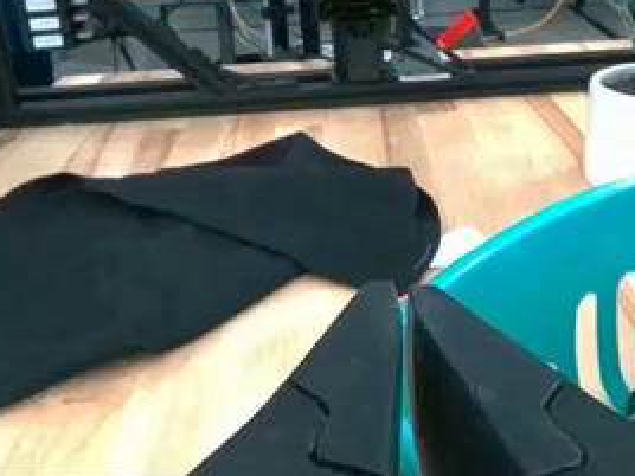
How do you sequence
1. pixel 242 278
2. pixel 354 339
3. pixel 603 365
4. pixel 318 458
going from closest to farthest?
pixel 318 458, pixel 354 339, pixel 603 365, pixel 242 278

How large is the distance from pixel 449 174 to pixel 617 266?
273mm

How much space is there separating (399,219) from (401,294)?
64mm

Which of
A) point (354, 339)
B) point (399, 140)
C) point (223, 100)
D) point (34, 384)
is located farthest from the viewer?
point (223, 100)

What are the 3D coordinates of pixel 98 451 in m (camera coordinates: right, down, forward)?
(-0.094, 0.092, 0.344)

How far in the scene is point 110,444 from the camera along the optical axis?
0.35m

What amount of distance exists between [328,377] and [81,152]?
25.39 inches

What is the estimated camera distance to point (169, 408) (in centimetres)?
36.4

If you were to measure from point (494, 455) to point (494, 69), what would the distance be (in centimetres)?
73.0

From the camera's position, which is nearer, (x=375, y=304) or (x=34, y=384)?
(x=375, y=304)

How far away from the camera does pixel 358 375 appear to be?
3.02 inches

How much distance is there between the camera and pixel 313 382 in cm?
7.5

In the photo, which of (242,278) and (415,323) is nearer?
(415,323)

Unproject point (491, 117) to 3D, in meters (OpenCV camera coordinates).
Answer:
(0.157, -0.109, 0.685)

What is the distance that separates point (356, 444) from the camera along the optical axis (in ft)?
0.21

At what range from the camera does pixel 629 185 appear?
11.86 inches

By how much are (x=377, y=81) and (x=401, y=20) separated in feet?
0.20

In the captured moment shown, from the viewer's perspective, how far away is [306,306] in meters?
0.43

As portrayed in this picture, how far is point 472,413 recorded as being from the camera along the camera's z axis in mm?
76

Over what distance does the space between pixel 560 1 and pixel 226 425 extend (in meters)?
4.32

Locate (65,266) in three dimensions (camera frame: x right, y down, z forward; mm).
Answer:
(-143, 15, 447)

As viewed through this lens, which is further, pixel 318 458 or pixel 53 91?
pixel 53 91

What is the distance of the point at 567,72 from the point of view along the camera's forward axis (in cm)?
73.4
